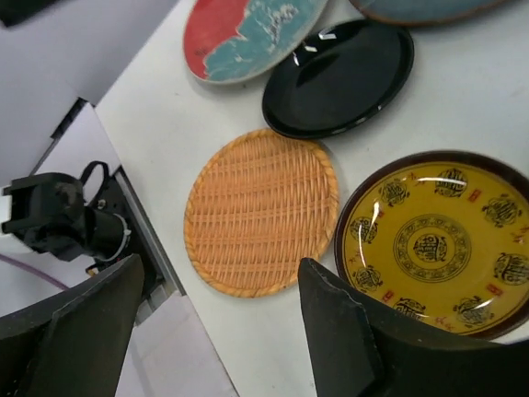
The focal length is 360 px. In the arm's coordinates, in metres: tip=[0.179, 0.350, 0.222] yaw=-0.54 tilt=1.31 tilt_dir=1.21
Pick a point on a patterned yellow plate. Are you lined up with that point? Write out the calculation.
Patterned yellow plate: at (431, 235)
Spot straight below the gripper: (355, 319)
Error right in the image: about 0.069 m
Error up in the image: about 0.060 m
Image right, in the arm's axes = (cos(yaw), sin(yaw)) = (cos(-0.54), sin(-0.54)) = (0.858, -0.514)
Image up, in the arm's axes = (-sin(yaw), cos(yaw)) = (0.514, 0.858)
Move = error right * image right + error up * image up = 0.069 * (0.858, -0.514) + 0.060 * (0.514, 0.858) = (0.090, 0.016) m
Target = tip + move = (0.179, 0.350) + (0.090, 0.016) = (0.269, 0.366) m
Length of the move = sqrt(0.090^2 + 0.016^2) = 0.091 m
Lined up (within 0.02 m)? 0.091 >= 0.02, so no
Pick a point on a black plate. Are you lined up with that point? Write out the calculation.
Black plate: at (351, 66)
Spot straight below the gripper: (355, 319)
Error right in the image: about 0.030 m
Error up in the image: about 0.244 m
Image right, in the arm's axes = (cos(yaw), sin(yaw)) = (cos(-0.54), sin(-0.54)) = (0.858, -0.514)
Image up, in the arm's axes = (-sin(yaw), cos(yaw)) = (0.514, 0.858)
Move = error right * image right + error up * image up = 0.030 * (0.858, -0.514) + 0.244 * (0.514, 0.858) = (0.151, 0.194) m
Target = tip + move = (0.179, 0.350) + (0.151, 0.194) = (0.330, 0.544) m
Length of the move = sqrt(0.151^2 + 0.194^2) = 0.246 m
Lined up (within 0.02 m)? 0.246 >= 0.02, so no
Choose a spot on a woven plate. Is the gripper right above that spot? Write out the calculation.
Woven plate: at (262, 209)
Spot straight below the gripper: (355, 319)
Error right in the image: about -0.079 m
Error up in the image: about 0.115 m
Image right, in the arm's axes = (cos(yaw), sin(yaw)) = (cos(-0.54), sin(-0.54)) = (0.858, -0.514)
Image up, in the arm's axes = (-sin(yaw), cos(yaw)) = (0.514, 0.858)
Move = error right * image right + error up * image up = -0.079 * (0.858, -0.514) + 0.115 * (0.514, 0.858) = (-0.009, 0.139) m
Target = tip + move = (0.179, 0.350) + (-0.009, 0.139) = (0.170, 0.489) m
Length of the move = sqrt((-0.009)^2 + 0.139^2) = 0.139 m
Lined up (within 0.02 m)? 0.139 >= 0.02, so no
